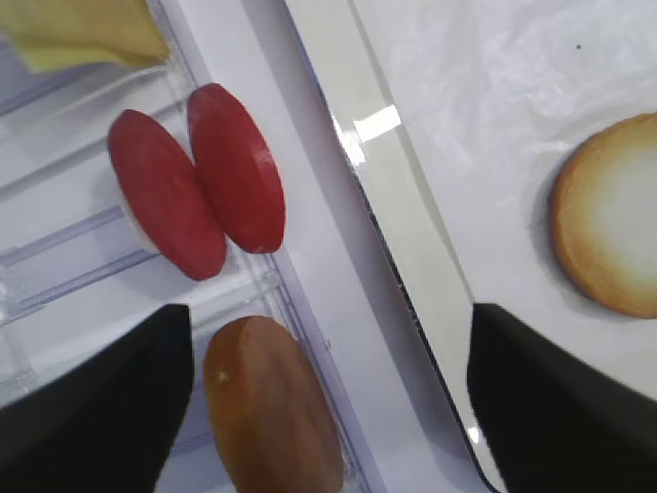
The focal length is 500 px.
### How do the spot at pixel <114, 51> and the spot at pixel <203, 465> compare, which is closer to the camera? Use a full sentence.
Of the spot at pixel <114, 51> and the spot at pixel <203, 465>, the one in front from the camera's view is the spot at pixel <114, 51>.

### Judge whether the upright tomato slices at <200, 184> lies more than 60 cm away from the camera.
No.

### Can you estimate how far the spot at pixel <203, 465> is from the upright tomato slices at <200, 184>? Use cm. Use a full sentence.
Measured point to point, the upright tomato slices at <200, 184> and the spot at pixel <203, 465> are 16.8 cm apart.

